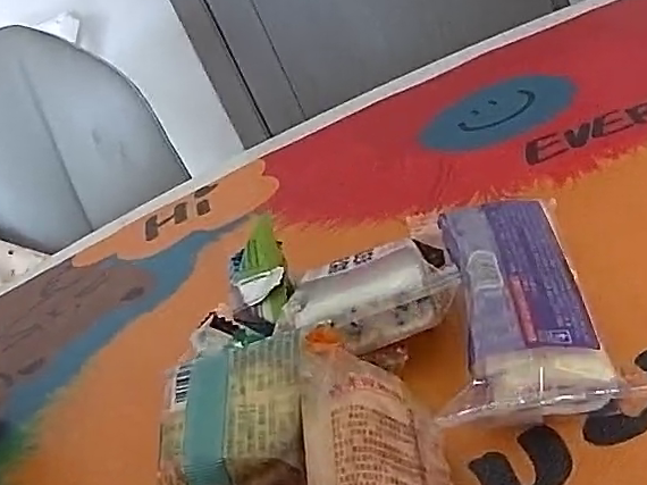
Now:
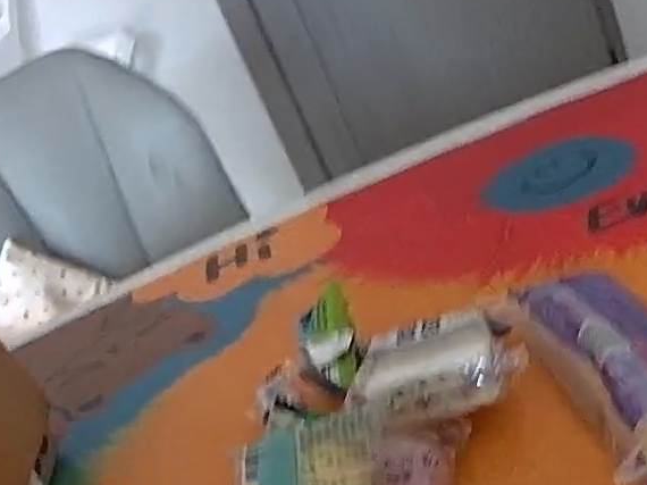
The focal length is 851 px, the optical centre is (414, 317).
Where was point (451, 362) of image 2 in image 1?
[383, 289]
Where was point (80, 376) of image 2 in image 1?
[20, 341]
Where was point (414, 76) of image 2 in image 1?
[361, 47]
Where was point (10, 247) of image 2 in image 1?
out of view
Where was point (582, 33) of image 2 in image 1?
out of view
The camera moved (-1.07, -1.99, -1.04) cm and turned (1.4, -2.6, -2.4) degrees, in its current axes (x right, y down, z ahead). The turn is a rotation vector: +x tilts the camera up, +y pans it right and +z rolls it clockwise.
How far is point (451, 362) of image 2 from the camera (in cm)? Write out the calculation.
Same point in image 1: (383, 289)
Lens distortion: small
Without the rotation = (383, 289) rotated by (-1.4, 2.6, 2.4) degrees = (422, 309)
Shift in y = 309 - 362 = -53 px
Pixels from centre = 309 - 317 = -8 px
Depth = (focal length * move down - pixels from centre * move ahead) / shift = (851 * (-1.99) - (-8) * (-1.04)) / (-53) = (-1693.49 - 8.32) / (-53) = -1701.81 / (-53) = 32.1 cm
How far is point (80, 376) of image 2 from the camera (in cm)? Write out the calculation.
Same point in image 1: (20, 341)
Lens distortion: too large to triangulate
Depth: about 51.2 cm
